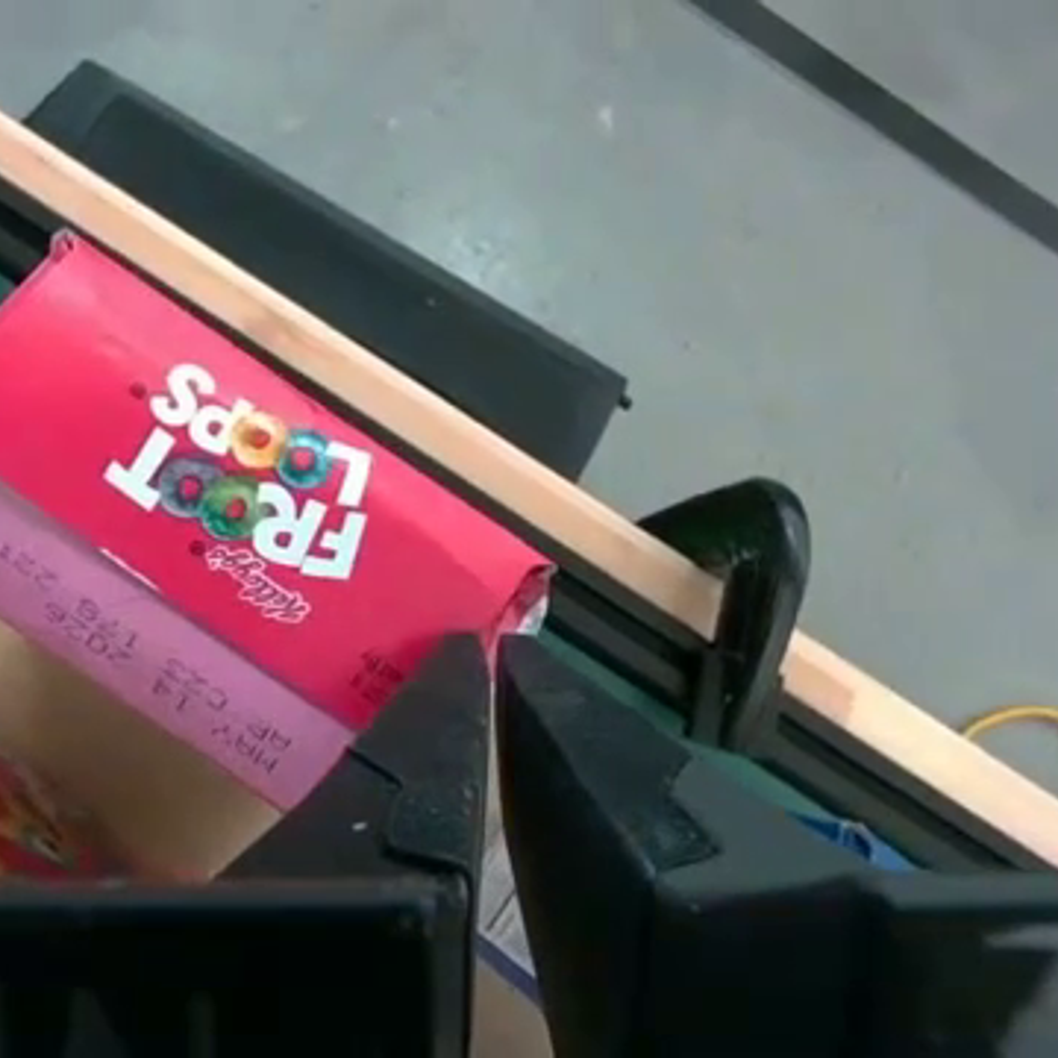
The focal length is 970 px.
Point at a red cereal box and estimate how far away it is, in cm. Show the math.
Pixel: (142, 498)
Endpoints: (95, 680), (295, 390)
Span in the image = √((295 − 95)² + (680 − 390)²) = 352 px
Actual span ≈ 4.1 cm
Distance from the camera = focal length × actual span ÷ span in the image = 970 × 4.1 ÷ 352 = 11.3 cm
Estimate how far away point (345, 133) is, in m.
1.21
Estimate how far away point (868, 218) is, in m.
1.33
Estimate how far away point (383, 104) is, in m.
1.23
